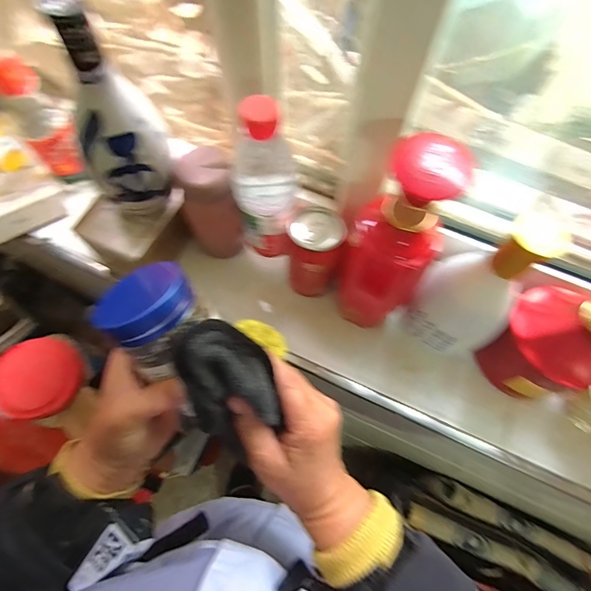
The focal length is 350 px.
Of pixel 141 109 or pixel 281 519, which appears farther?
pixel 281 519

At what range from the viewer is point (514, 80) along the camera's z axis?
1849mm

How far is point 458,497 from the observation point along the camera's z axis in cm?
66.1

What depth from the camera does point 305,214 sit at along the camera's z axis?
374 mm

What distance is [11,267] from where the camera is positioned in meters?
0.679

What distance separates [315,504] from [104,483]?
0.162m

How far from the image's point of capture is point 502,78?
184.7cm

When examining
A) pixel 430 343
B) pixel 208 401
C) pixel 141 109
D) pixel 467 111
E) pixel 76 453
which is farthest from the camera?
pixel 467 111

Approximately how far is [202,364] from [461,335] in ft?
0.850

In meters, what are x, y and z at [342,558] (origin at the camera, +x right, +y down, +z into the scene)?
(0.034, 0.188, 0.251)

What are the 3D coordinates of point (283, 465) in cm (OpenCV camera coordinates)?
(-0.9, 12.6, 26.2)

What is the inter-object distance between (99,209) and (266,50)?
25.5 centimetres

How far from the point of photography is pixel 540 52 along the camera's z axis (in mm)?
1734

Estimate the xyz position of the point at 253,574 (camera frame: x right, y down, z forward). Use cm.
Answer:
(-2.9, 19.3, 24.4)

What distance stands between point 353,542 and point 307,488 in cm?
4.8

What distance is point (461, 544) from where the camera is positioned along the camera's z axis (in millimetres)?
632

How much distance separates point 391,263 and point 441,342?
0.116 meters

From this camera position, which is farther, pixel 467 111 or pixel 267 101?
pixel 467 111

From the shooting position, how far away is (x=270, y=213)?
361 millimetres

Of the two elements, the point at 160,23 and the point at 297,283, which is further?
the point at 160,23

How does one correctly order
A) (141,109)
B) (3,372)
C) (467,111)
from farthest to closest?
(467,111) → (3,372) → (141,109)

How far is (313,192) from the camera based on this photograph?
0.422 meters

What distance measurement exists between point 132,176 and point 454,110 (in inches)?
26.33
